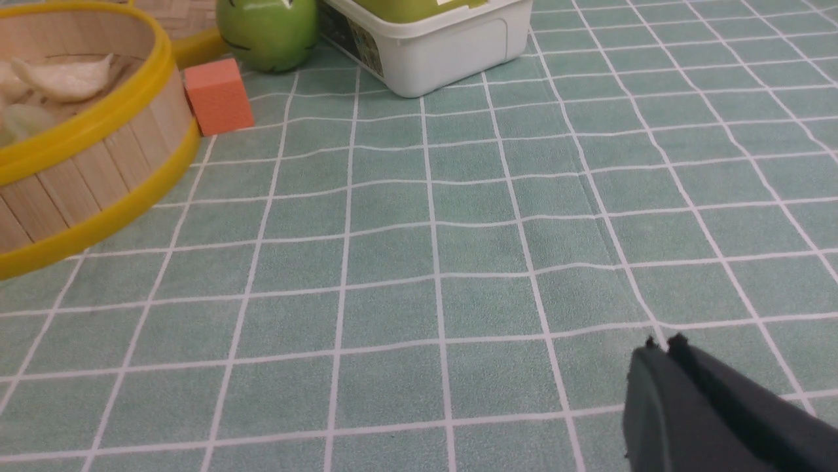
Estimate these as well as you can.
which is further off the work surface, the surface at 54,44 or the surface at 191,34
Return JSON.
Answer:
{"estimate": "surface at 54,44"}
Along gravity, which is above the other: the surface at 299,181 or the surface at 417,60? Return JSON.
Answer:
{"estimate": "surface at 417,60"}
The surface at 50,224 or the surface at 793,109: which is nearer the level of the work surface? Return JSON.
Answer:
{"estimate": "surface at 793,109"}
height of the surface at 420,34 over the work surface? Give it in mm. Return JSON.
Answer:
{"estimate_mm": 50}
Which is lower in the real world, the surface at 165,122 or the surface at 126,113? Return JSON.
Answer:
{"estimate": "surface at 165,122"}
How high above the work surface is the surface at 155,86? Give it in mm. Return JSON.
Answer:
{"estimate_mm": 56}
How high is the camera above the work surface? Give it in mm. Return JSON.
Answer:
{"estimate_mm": 218}
